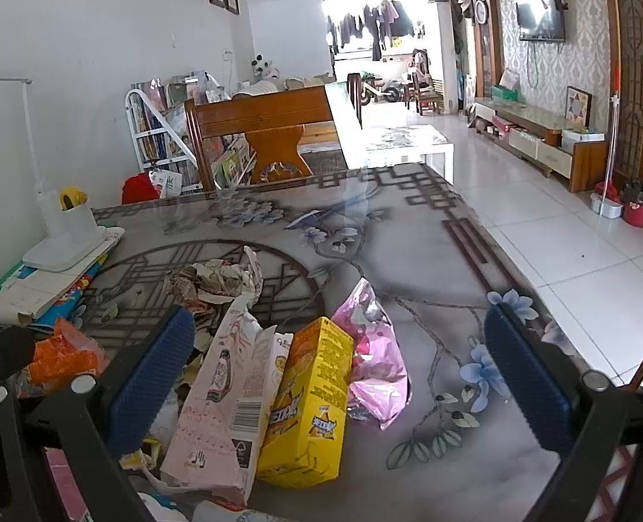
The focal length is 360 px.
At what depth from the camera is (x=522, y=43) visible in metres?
2.597

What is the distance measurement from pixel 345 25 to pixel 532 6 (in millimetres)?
2830

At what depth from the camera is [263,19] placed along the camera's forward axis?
2915mm

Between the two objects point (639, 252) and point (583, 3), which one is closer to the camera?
point (639, 252)

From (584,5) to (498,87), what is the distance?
62.15 inches

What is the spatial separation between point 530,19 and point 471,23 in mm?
1398

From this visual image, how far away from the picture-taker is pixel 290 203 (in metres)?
0.656

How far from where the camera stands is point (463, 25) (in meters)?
3.647

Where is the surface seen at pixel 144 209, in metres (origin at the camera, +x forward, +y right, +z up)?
(0.749, -0.413, 0.106)

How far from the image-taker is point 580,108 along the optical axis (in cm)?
204.4

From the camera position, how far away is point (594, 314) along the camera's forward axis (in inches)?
45.06

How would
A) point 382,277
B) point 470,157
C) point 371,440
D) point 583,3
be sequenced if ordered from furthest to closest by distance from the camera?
point 470,157
point 583,3
point 382,277
point 371,440

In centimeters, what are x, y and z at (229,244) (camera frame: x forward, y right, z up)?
(55.2, -14.5, 2.3)

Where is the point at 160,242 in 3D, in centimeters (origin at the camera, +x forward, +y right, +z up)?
(59.2, -28.7, 2.5)

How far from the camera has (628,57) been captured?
1327 mm

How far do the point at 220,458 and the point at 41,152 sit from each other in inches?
33.75

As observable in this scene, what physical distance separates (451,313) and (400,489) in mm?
195

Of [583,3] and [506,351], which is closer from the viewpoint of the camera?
[506,351]

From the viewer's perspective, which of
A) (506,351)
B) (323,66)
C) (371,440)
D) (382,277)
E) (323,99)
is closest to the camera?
(506,351)

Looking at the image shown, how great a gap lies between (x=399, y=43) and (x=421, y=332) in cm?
521.5

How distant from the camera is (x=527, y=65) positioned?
2.653 metres

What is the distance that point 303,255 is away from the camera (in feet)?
1.631
